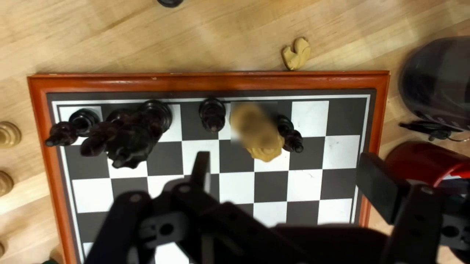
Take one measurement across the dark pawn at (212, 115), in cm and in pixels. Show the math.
Physical span ~ 2.3 cm
Endpoints: (199, 115), (225, 115)
Apparent span = 225 - 199 = 26 px
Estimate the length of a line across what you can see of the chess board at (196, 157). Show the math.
Physical span ~ 36.5 cm
Endpoints: (48, 177), (377, 133)
Apparent span = sqrt((377 - 48)**2 + (177 - 133)**2) = 332 px
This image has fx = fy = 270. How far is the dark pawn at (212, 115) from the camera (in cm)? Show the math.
Depth = focal length * physical span / apparent span = 270 * 2.3 / 26 = 23.9 cm
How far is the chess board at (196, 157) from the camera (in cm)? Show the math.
Depth = focal length * physical span / apparent span = 270 * 36.5 / 332 = 29.7 cm
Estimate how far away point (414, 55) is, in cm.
29.7
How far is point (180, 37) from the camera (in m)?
0.28
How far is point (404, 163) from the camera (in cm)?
30.4
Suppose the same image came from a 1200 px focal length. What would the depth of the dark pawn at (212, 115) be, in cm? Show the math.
Depth = focal length * physical span / apparent span = 1200 * 2.3 / 26 = 106.2 cm
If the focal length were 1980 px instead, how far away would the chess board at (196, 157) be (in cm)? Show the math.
Depth = focal length * physical span / apparent span = 1980 * 36.5 / 332 = 217.7 cm
